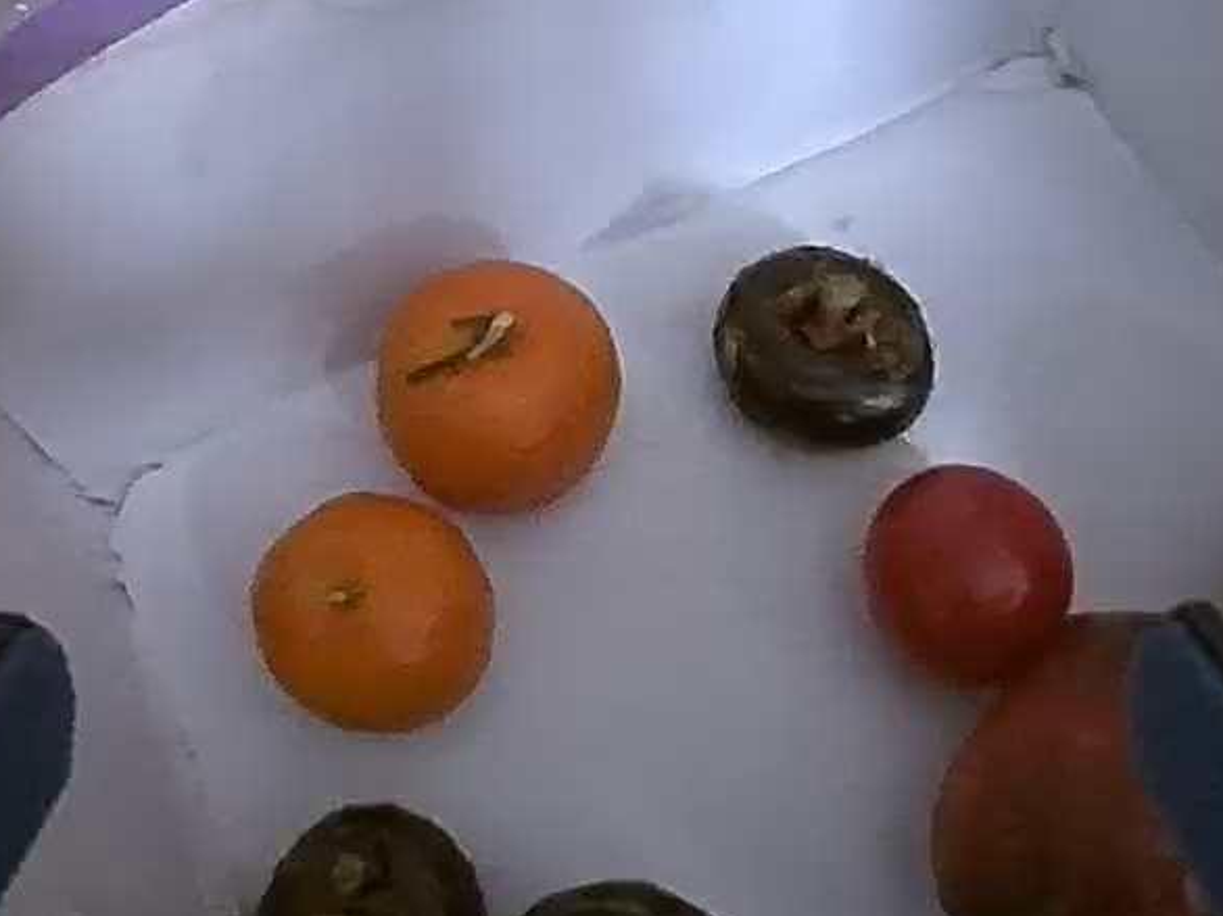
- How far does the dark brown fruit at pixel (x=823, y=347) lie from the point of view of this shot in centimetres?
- 23.1 centimetres
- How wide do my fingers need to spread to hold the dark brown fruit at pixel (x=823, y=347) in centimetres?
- 4.2 centimetres
